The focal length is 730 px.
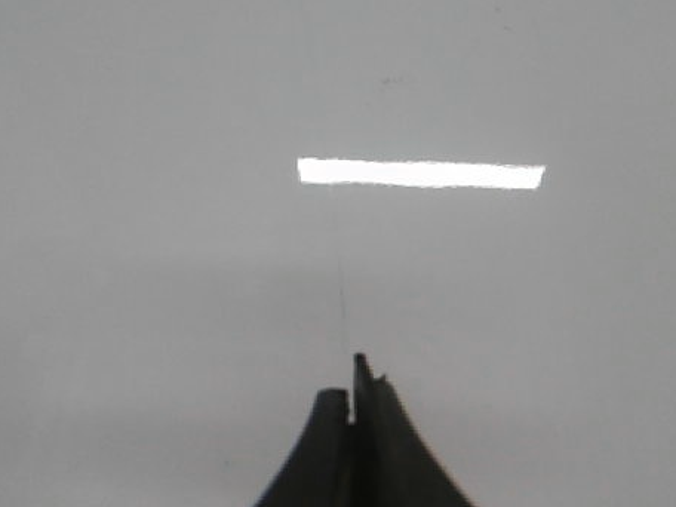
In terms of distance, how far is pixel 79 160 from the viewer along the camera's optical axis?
0.309 m

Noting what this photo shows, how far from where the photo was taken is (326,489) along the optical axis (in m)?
0.083

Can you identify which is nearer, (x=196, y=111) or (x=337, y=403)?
(x=337, y=403)

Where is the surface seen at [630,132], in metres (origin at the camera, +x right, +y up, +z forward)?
(0.118, 0.049, 0.294)

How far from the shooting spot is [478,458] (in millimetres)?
277

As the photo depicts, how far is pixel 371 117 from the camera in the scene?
0.299m

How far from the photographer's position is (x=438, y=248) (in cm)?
29.0

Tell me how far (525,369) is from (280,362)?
3.75 inches

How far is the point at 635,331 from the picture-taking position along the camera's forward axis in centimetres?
28.3

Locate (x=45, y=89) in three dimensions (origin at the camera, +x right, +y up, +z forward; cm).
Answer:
(-12.4, 6.9, 31.2)

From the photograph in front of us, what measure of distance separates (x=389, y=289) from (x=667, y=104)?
0.136 meters

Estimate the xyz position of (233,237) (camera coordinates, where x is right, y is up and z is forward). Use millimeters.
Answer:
(-43, 6, 299)

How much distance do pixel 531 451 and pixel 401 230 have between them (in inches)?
3.86

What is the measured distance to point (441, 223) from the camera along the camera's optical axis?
292 millimetres

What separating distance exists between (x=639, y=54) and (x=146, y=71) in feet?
0.672

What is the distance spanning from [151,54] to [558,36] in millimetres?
170

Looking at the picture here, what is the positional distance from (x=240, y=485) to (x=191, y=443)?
0.99 inches

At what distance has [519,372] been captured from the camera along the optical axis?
28.3 cm

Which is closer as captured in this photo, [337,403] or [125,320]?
[337,403]

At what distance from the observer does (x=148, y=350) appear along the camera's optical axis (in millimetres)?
296

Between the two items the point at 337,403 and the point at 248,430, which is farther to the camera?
the point at 248,430
